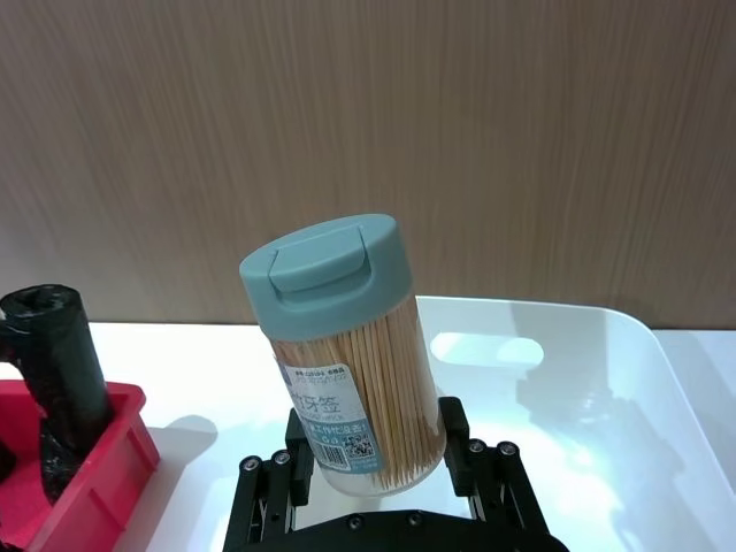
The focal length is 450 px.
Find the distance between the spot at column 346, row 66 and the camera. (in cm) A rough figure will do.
35 centimetres
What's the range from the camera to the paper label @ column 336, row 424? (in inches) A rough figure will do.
5 inches
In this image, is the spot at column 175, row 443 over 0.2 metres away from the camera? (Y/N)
Y
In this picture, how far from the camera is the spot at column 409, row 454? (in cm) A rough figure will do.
13 centimetres
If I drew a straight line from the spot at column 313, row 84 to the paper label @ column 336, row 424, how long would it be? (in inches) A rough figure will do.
12 inches
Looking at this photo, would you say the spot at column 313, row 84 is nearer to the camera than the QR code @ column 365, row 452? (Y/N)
N
